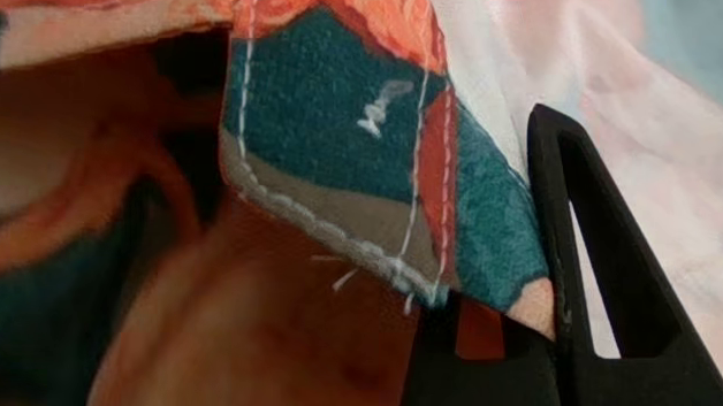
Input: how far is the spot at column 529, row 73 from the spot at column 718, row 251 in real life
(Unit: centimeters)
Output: 7 cm
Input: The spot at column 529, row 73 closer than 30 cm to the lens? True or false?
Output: True
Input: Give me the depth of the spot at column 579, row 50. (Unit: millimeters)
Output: 179 mm
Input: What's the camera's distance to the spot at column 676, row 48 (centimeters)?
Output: 19 cm
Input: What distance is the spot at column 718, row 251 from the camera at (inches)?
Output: 7 in
